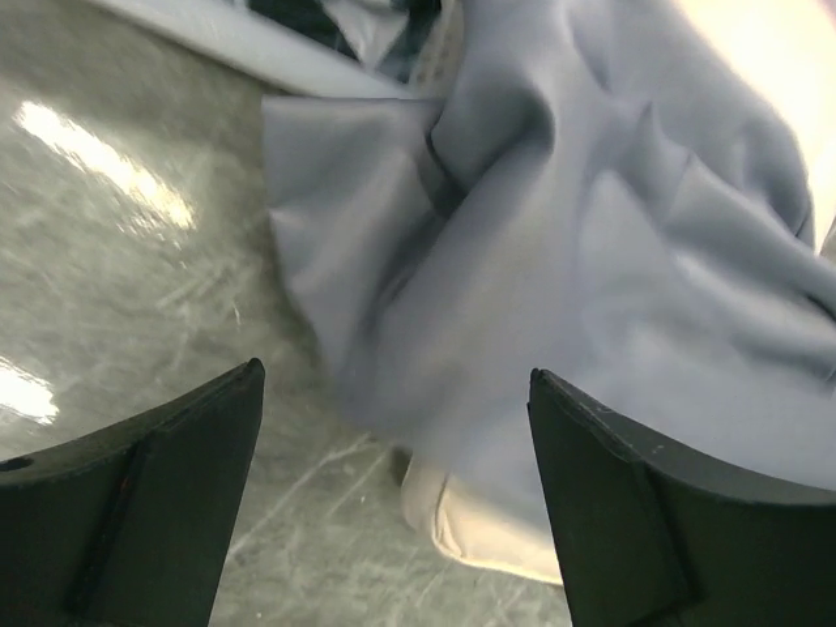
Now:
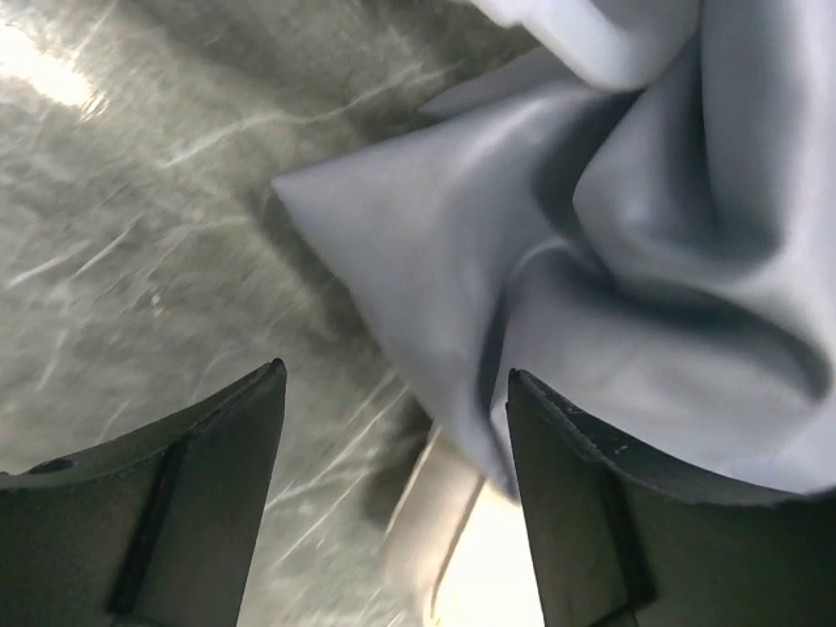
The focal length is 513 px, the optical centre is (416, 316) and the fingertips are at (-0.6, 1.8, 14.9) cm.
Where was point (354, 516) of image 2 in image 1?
[387, 481]
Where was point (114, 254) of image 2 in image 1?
[213, 286]
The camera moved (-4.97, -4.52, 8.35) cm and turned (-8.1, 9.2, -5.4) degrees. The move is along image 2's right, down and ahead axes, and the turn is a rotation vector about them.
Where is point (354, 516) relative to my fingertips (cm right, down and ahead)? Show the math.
Same point in image 1: (387, 481)
Lens distortion: small
With the camera's turn undone = (387, 481) rotated by (8.1, -9.2, 5.4) degrees = (293, 400)
Shift in y = 400 - 516 = -116 px
Pixels from centre = 400 - 316 = 84 px
Depth = (focal length · move down - pixels from centre · move ahead) / shift = (513 · (-4.52) - 84 · 8.35) / (-116) = (-2318.76 - 701.4) / (-116) = -3020.16 / (-116) = 26.0 cm
Right of the camera = (x - centre x) · depth / focal length = (354 - 416) · 26.0 / 513 = -3.1 cm
Down from the camera = (y - centre y) · depth / focal length = (516 - 316) · 26.0 / 513 = 10.1 cm
Offset = (right, down, depth) - fingertips = (-3.1, 10.1, 26.0) - (-0.6, 1.8, 14.9) = (-2.5, 8.3, 11.1) cm
Between the fingers? no
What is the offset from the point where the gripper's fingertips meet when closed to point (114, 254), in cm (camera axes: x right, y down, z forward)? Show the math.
Same point in image 1: (213, 286)
Lens distortion: small
With the camera's turn undone = (213, 286) rotated by (8.1, -9.2, 5.4) degrees = (112, 181)
Shift in y = 181 - 254 = -73 px
Pixels from centre = 181 - 316 = -135 px
Depth = (focal length · move down - pixels from centre · move ahead) / shift = (513 · (-4.52) - (-135) · 8.35) / (-73) = (-2318.76 - (-1127.25)) / (-73) = -1191.51 / (-73) = 16.3 cm
Right of the camera = (x - centre x) · depth / focal length = (114 - 416) · 16.3 / 513 = -9.6 cm
Down from the camera = (y - centre y) · depth / focal length = (254 - 316) · 16.3 / 513 = -2.0 cm
Offset = (right, down, depth) - fingertips = (-9.6, -2.0, 16.3) - (-0.6, 1.8, 14.9) = (-9.0, -3.8, 1.4) cm
Between the fingers? no
